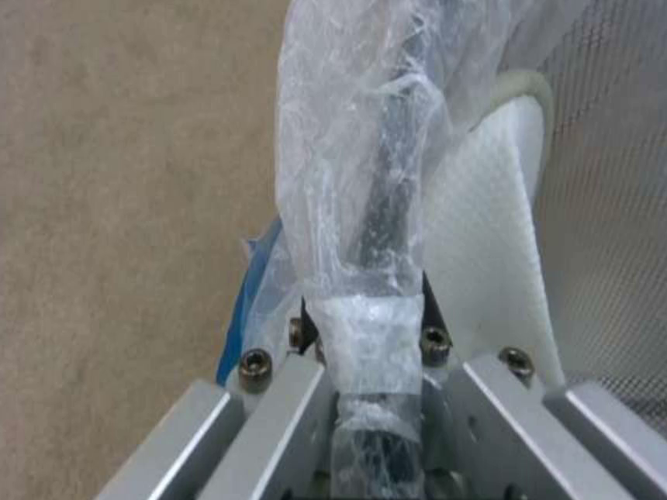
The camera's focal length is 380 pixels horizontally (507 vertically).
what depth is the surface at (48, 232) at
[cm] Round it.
Depth: 44 cm.
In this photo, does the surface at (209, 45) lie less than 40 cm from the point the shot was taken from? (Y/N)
N
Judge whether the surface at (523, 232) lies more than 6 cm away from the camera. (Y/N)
Y
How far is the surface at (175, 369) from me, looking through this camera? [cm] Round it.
Maybe 40 cm.
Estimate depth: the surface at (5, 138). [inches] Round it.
19 in or so.
